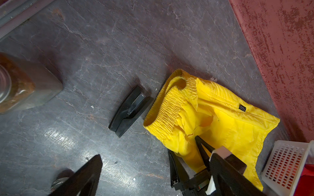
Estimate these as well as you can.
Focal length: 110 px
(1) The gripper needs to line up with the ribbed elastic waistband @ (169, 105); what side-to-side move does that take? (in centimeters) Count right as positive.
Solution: 3.4
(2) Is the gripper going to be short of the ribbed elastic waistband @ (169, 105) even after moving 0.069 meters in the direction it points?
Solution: yes
